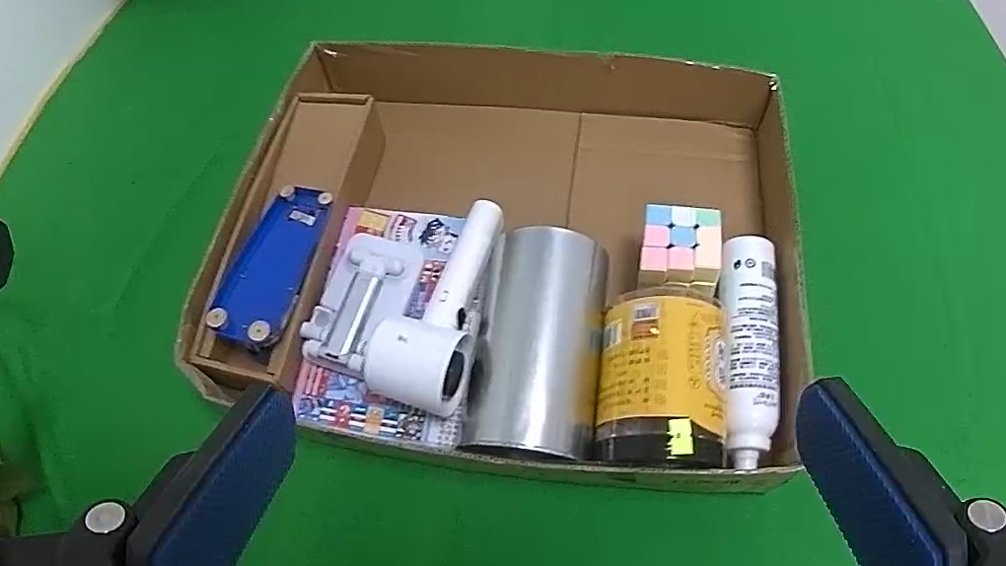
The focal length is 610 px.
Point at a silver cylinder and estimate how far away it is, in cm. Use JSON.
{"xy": [541, 336], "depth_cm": 40.2}
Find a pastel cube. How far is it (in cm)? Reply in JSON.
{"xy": [680, 238], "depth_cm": 47.2}
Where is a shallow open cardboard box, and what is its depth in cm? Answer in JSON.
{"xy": [541, 61], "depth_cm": 58.8}
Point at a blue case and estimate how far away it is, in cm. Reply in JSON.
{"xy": [271, 264], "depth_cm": 45.2}
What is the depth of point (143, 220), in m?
0.56
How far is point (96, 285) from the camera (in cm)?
51.6
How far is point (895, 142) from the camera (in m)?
0.60
